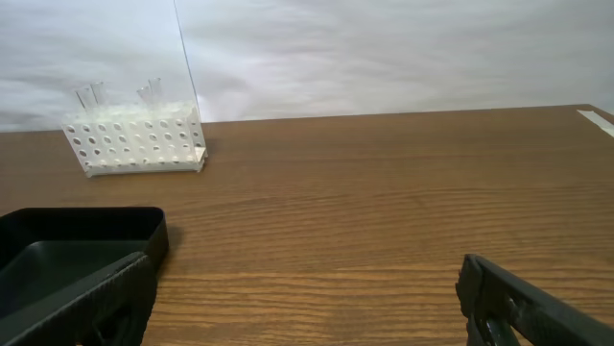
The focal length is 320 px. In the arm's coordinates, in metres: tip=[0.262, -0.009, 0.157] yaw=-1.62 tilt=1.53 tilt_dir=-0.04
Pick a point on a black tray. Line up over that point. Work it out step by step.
Black tray: pixel (62, 243)
Spot straight below the gripper: below the picture
Error right in the picture ~ -0.287 m
Error up in the picture ~ 0.188 m
Picture right, in the arm's axes = (cos(yaw), sin(yaw)) = (cos(-1.62), sin(-1.62)) = (-0.049, -0.999)
Picture up, in the arm's axes = (-sin(yaw), cos(yaw)) = (0.999, -0.049)
Move = error right * picture right + error up * picture up = -0.287 * (-0.049, -0.999) + 0.188 * (0.999, -0.049) = (0.202, 0.278) m
Target = tip + move = (0.262, -0.009) + (0.202, 0.278) = (0.464, 0.269) m
Distance to move = sqrt(0.202**2 + 0.278**2) = 0.344 m
Lined up before the move (within 0.02 m)? 0.344 >= 0.02, so no
